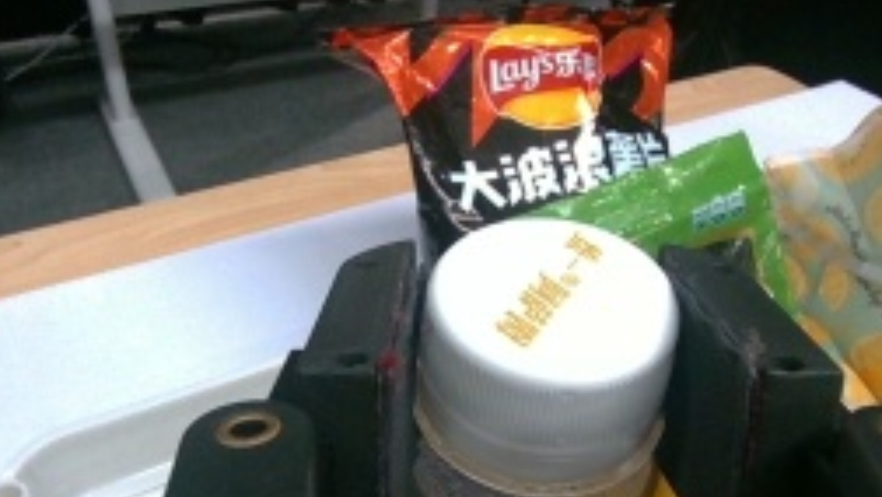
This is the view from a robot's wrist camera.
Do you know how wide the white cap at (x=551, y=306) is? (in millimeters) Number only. 30
